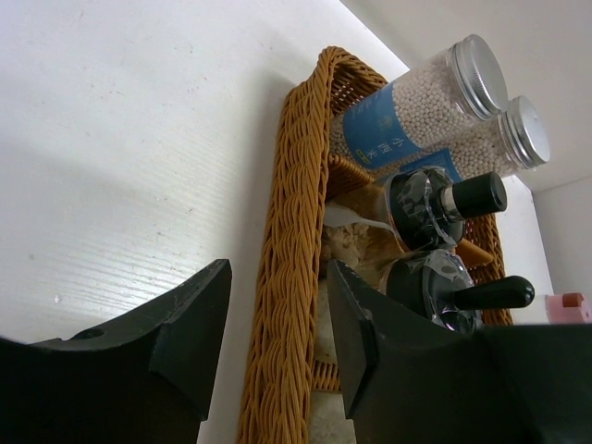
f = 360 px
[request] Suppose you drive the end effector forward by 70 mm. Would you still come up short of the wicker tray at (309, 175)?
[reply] yes
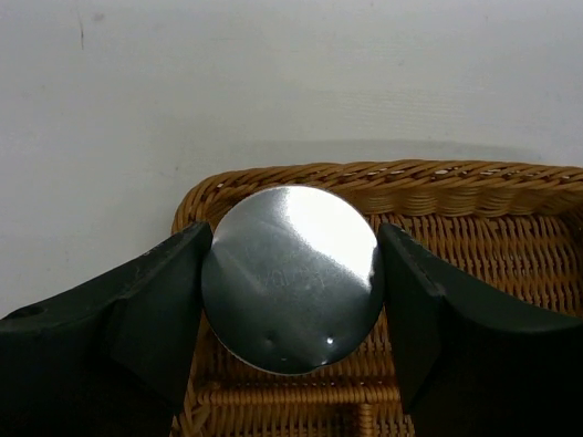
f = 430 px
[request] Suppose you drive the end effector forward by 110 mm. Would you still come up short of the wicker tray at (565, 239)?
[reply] no
